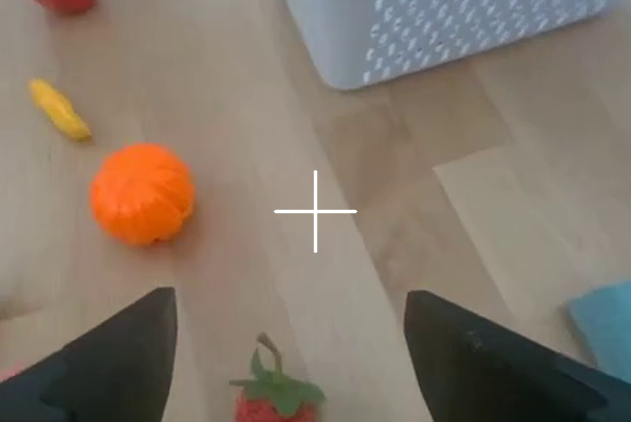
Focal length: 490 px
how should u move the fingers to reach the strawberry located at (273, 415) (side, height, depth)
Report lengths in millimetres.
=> 2 mm left / 73 mm down / 53 mm forward
